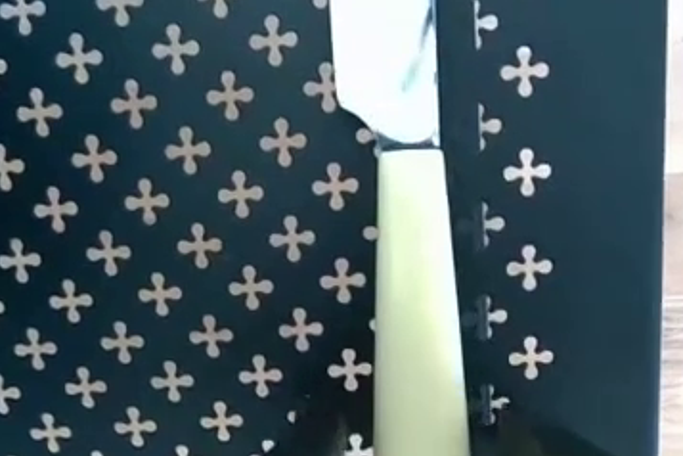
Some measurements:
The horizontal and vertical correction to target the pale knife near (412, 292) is 2 millimeters left and 26 millimeters up.
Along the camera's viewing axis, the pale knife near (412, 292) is 98 millimeters out.
